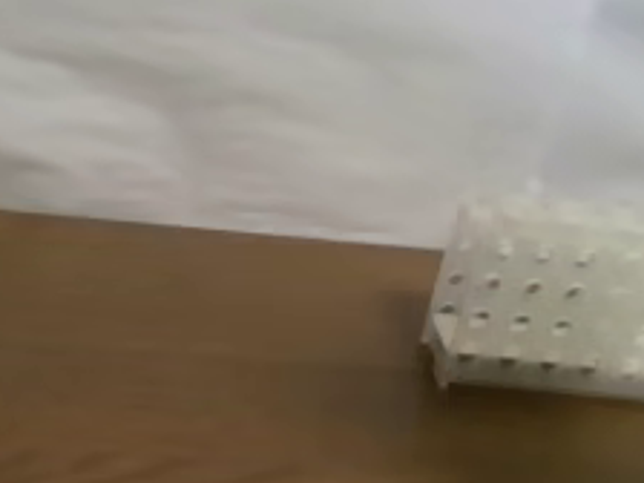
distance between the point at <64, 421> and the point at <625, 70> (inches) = 16.9
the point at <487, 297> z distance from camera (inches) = 19.1
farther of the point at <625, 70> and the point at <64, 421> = point at <625, 70>
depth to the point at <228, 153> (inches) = 24.5
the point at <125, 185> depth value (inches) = 24.3
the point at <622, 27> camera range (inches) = 25.0
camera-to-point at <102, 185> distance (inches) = 24.2
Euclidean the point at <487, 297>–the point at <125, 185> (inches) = 10.2
